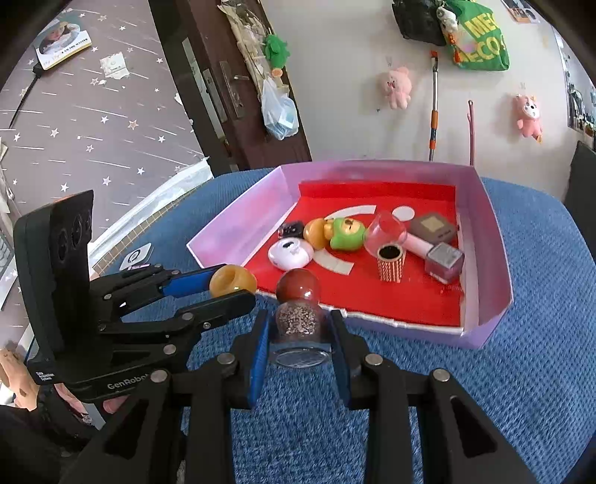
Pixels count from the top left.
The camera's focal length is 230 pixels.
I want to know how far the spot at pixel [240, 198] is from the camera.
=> 31.5 centimeters
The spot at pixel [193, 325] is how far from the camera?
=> 12.1 centimeters
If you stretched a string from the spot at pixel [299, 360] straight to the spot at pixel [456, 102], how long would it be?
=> 135.6 centimeters
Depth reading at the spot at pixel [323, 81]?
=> 106.6 centimeters
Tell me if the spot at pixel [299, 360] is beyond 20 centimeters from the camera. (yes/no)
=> No
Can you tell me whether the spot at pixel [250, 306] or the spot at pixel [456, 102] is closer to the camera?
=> The spot at pixel [250, 306]
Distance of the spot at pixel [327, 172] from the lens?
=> 34.4 centimeters
